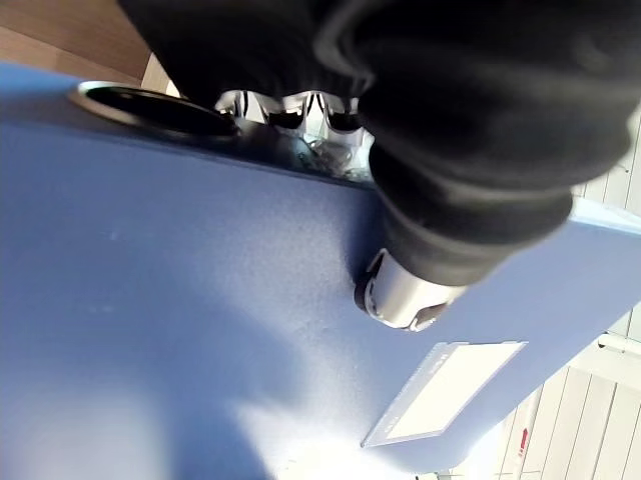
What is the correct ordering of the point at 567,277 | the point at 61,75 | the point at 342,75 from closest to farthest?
the point at 342,75, the point at 61,75, the point at 567,277

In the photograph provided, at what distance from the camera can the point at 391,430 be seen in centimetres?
18.2

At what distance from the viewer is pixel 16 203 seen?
6.0 centimetres

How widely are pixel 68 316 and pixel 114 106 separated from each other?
5.4cm

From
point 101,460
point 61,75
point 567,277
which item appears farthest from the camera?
point 567,277

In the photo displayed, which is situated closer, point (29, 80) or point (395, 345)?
point (29, 80)

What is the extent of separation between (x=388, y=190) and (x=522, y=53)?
0.034m

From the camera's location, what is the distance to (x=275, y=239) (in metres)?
0.082

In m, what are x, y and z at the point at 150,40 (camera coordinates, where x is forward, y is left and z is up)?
(0.064, 0.037, 0.044)

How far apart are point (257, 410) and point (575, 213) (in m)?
0.153

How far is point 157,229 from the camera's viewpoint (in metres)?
0.072

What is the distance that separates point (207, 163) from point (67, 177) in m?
0.027

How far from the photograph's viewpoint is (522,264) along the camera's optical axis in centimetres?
12.5

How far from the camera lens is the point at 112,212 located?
67 millimetres

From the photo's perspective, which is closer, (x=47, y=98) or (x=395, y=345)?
(x=47, y=98)

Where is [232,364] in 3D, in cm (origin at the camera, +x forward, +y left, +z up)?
(10.7, 3.4, -4.0)

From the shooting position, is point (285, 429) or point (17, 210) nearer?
point (17, 210)

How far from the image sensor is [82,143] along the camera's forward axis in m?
0.058

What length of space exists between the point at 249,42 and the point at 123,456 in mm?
154

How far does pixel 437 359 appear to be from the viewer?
14.9 centimetres

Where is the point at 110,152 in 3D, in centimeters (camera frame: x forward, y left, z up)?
(6.1, 4.3, 1.9)

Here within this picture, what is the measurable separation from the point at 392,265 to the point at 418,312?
1.7cm

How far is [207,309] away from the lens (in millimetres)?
90
